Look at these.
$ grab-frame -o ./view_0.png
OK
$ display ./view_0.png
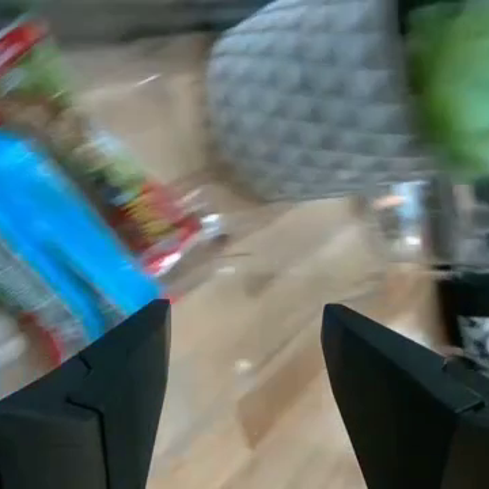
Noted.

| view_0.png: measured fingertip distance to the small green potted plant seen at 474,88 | 164 mm |
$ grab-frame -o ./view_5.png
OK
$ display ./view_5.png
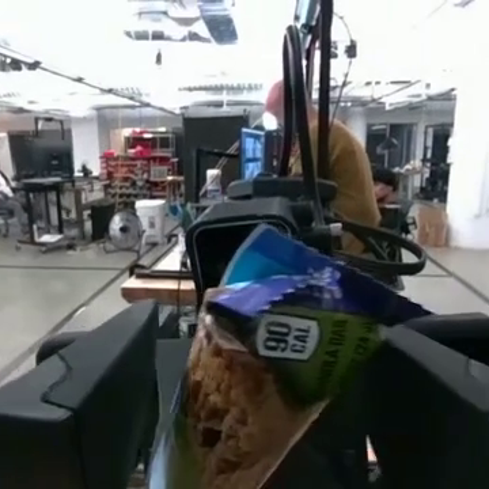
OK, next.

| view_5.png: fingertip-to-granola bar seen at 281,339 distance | 34 mm |
